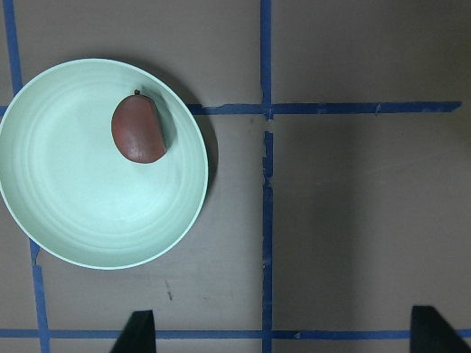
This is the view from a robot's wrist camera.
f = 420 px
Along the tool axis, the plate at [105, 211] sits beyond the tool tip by 26.2 centimetres.
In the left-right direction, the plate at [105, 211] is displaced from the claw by 15.8 centimetres left.
